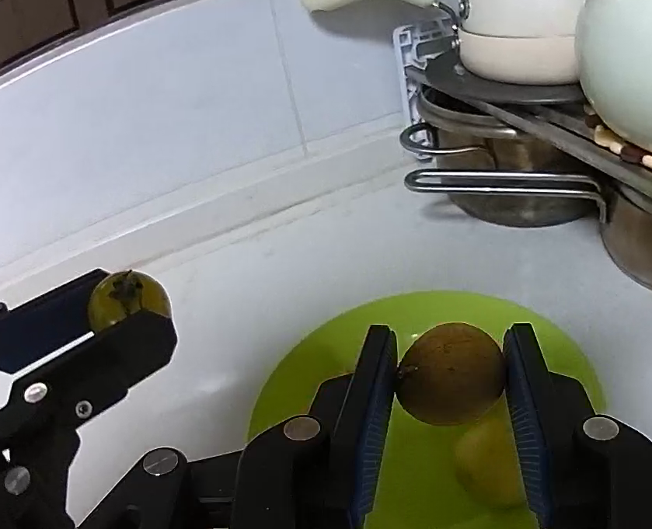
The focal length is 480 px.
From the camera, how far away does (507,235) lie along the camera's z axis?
1.358 feet

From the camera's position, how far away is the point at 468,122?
1.211ft

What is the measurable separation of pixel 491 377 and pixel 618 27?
20.9 cm

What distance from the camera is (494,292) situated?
0.364m

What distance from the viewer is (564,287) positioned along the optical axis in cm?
34.5

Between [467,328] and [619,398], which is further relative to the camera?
[619,398]

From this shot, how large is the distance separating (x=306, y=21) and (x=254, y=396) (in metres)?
0.363

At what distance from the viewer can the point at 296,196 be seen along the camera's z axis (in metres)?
0.544

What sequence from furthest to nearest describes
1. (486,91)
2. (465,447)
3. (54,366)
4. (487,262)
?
(487,262)
(486,91)
(465,447)
(54,366)

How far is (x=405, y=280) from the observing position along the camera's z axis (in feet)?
1.329

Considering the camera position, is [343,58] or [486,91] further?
[343,58]

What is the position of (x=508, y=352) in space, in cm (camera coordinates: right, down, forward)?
(4.3, 2.2, 10.9)

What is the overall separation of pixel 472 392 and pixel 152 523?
77 millimetres

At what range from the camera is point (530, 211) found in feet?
1.304

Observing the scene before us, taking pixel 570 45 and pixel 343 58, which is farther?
pixel 343 58

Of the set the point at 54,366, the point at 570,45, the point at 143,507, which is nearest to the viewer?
the point at 143,507

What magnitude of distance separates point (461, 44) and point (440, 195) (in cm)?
16.7

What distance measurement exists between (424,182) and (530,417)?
334mm

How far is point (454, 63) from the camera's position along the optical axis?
42.5cm

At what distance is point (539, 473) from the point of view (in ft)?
0.232

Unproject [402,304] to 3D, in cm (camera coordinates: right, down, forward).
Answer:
(5.6, 3.0, 35.5)

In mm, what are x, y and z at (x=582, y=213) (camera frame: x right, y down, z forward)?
(237, -45, 398)

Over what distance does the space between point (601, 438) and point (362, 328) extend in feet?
0.931
